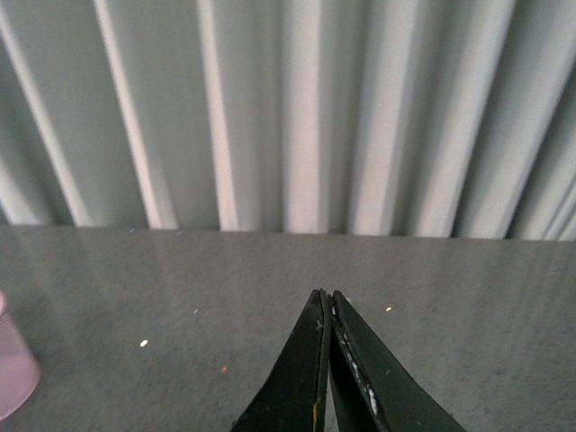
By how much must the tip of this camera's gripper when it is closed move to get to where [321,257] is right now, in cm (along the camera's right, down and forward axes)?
(4.3, 3.5, 45.3)

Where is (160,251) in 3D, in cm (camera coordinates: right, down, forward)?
(-20.2, 4.9, 56.6)

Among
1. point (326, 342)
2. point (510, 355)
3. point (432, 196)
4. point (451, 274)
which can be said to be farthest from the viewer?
point (432, 196)

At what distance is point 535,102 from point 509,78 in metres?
0.045

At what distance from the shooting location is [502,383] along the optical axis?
14.13 inches

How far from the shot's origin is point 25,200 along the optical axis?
603 millimetres

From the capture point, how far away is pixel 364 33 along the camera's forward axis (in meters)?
0.473

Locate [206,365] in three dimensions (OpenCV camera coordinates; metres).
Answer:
(-0.087, 0.155, 0.381)

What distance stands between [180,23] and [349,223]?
39.5 cm

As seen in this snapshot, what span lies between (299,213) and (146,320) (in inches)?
11.24

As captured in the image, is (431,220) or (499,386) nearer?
(499,386)

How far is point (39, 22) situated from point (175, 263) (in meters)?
0.363

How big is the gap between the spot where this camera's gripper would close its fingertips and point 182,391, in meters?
0.316

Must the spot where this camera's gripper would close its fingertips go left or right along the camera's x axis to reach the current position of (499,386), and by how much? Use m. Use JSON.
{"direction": "right", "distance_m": 0.204}

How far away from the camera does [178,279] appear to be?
0.509 metres

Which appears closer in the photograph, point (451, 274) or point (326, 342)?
point (326, 342)

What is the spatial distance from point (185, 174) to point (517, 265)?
1.765ft

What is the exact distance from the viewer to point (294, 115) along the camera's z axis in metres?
0.512

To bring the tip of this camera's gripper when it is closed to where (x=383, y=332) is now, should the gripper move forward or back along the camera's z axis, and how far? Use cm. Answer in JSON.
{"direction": "forward", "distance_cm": 32.0}

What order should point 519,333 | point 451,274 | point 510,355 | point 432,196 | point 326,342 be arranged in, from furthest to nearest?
point 432,196 > point 451,274 > point 519,333 > point 510,355 > point 326,342

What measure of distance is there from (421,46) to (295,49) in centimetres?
16.4

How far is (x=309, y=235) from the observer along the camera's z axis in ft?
2.003

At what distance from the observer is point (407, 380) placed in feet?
0.219

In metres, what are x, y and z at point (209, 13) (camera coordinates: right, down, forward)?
(-0.095, -0.249, 0.428)

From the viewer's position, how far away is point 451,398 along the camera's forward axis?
13.69 inches

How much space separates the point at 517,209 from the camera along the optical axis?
583 mm

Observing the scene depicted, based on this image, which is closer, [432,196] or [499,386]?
[499,386]
